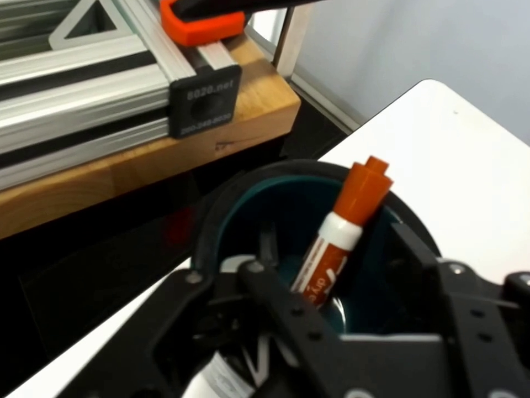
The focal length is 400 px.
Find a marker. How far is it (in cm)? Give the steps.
Pixel: (323, 266)
Endpoints: (324, 220), (359, 238)
Span in pixels = sqrt((359 - 324)^2 + (238 - 220)^2) = 39 px
True span: about 1.6 cm
Distance from the camera = focal length * true span / span in pixels = 400 * 1.6 / 39 = 16.4 cm
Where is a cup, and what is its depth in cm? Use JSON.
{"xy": [209, 231], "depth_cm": 15.4}
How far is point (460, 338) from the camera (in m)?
0.087
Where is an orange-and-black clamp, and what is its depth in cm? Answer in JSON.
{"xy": [201, 25], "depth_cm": 19.5}
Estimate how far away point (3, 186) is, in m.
0.177
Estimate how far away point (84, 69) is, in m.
0.178
